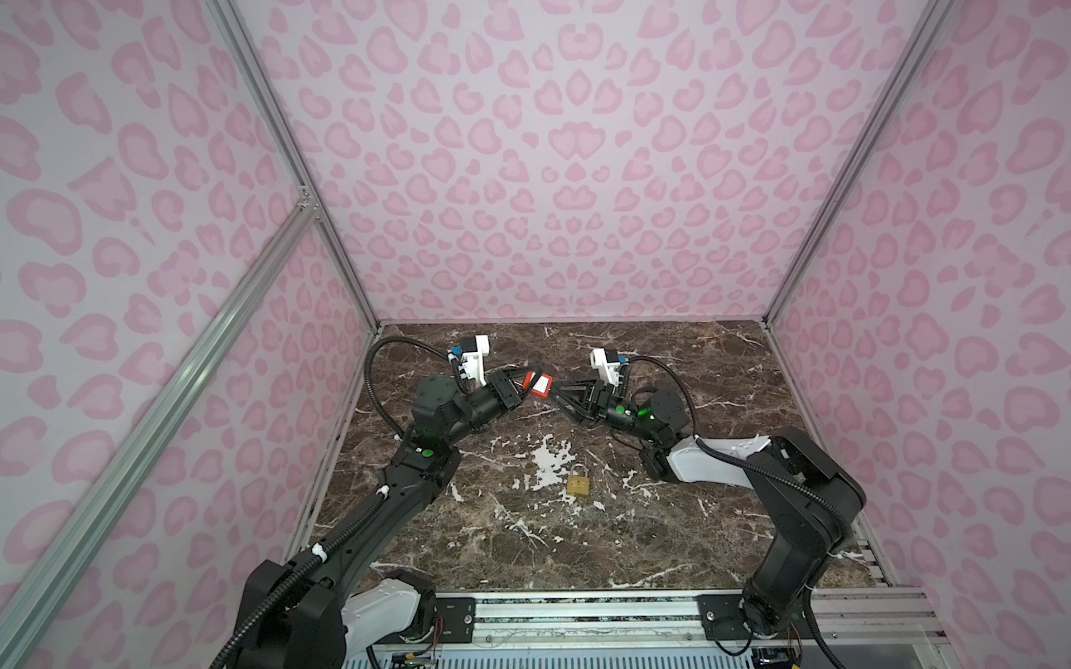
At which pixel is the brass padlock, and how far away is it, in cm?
(581, 486), 89.6 cm
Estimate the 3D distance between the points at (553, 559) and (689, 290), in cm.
79.8
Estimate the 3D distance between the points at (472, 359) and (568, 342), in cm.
51.9
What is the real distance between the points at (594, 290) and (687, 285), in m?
0.26
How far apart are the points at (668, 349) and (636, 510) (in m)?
0.47
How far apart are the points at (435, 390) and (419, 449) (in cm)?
9.5
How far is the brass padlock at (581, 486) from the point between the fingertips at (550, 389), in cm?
27.4
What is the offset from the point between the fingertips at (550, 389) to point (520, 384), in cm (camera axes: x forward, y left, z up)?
-3.5, 5.0, 1.0
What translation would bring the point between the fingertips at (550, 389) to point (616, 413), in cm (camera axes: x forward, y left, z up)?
-2.5, -11.4, -3.9
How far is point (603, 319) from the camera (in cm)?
125.0
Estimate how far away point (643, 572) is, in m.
0.80
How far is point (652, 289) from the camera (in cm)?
118.9
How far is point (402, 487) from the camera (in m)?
0.54
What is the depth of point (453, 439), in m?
0.64
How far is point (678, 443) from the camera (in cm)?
69.7
